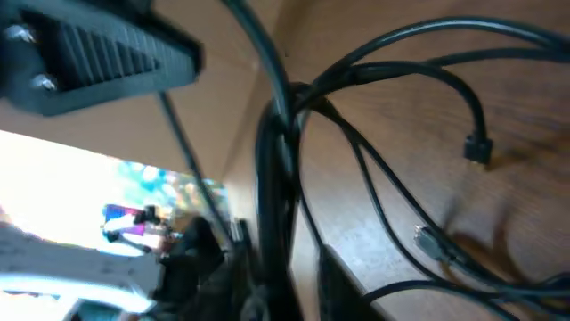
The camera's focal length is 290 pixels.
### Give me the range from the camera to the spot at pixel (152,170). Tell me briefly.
The camera is 2.528 m from the spot at pixel (152,170).

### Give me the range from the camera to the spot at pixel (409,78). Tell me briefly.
The camera is 0.281 m from the spot at pixel (409,78).

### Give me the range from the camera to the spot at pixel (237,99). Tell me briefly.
The camera is 0.908 m from the spot at pixel (237,99).

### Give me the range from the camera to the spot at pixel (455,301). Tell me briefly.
The camera is 0.192 m from the spot at pixel (455,301).

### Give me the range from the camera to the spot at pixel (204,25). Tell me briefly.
The camera is 0.810 m from the spot at pixel (204,25).

